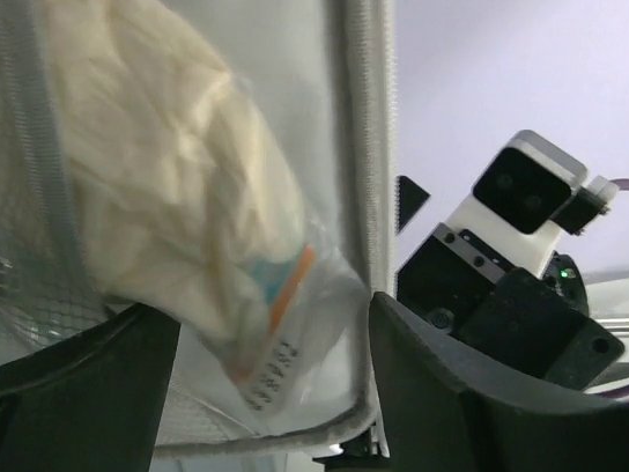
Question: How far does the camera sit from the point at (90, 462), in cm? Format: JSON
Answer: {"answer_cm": 8.3}

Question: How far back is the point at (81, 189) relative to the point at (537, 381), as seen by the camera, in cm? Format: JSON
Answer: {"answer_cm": 2.3}

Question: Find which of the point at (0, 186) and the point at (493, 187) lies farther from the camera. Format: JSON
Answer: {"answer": "point at (493, 187)"}

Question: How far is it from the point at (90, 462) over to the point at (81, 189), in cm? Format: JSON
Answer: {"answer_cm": 5.8}

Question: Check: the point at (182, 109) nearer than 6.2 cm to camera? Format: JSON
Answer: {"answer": false}

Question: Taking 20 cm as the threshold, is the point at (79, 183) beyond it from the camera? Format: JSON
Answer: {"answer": false}

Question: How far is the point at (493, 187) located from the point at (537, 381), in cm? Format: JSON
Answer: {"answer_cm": 19.6}

